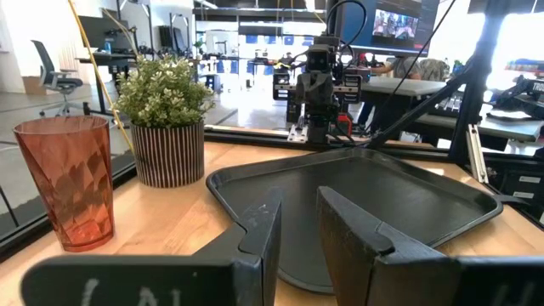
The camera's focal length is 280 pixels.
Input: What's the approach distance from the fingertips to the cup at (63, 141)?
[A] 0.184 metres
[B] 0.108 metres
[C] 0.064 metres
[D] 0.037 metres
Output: A
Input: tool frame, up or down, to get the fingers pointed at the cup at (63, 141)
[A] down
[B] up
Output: A
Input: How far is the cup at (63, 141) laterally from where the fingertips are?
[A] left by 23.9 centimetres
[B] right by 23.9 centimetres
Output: A
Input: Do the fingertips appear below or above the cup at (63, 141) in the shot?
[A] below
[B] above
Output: A
